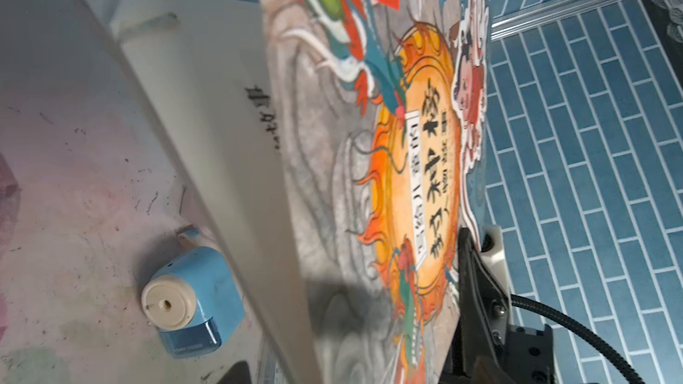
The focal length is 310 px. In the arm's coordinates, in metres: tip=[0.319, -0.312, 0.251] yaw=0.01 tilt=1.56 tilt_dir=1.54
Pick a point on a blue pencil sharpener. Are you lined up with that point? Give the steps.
Blue pencil sharpener: at (190, 303)
Where the gripper would land if it went straight down: left of the picture
Error right in the picture ~ 0.085 m
Error up in the picture ~ 0.146 m
Picture right, in the arm's axes = (cos(yaw), sin(yaw)) = (cos(0.01), sin(0.01)) = (1.000, 0.010)
Picture up, in the arm's axes = (-sin(yaw), cos(yaw)) = (-0.010, 1.000)
Move = error right * picture right + error up * picture up = 0.085 * (1.000, 0.010) + 0.146 * (-0.010, 1.000) = (0.084, 0.147) m
Goal = tip + move = (0.319, -0.312) + (0.084, 0.147) = (0.403, -0.165) m
Length of the move = sqrt(0.084**2 + 0.147**2) = 0.169 m
Lined up (within 0.02 m)? 0.169 >= 0.02, so no
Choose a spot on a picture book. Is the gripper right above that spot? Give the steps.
Picture book: at (361, 177)
Where the gripper would land if it went straight down: left of the picture
Error right in the picture ~ -0.050 m, after correcting for the viewing angle (in raw pixels, the point is right of the landing spot)
Error up in the picture ~ 0.016 m
Picture right, in the arm's axes = (cos(yaw), sin(yaw)) = (cos(0.01), sin(0.01)) = (1.000, 0.010)
Picture up, in the arm's axes = (-sin(yaw), cos(yaw)) = (-0.010, 1.000)
Move = error right * picture right + error up * picture up = -0.050 * (1.000, 0.010) + 0.016 * (-0.010, 1.000) = (-0.050, 0.015) m
Goal = tip + move = (0.319, -0.312) + (-0.050, 0.015) = (0.269, -0.297) m
Length of the move = sqrt((-0.050)**2 + 0.015**2) = 0.052 m
Lined up (within 0.02 m)? 0.052 >= 0.02, so no
